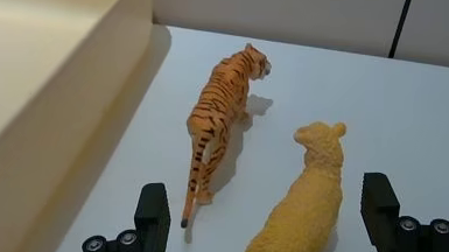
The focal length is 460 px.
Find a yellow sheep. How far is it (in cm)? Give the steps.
Location: (304, 201)
Opposite edges: (283, 197), (337, 220)
Size in the image = sqrt((337 - 283)^2 + (220 - 197)^2) = 59 px
Real size: about 2.7 cm
Depth = focal length * real size / size in the image = 460 * 2.7 / 59 = 21.1 cm
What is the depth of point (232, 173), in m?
0.29
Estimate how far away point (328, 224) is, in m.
0.20
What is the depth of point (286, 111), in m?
0.34
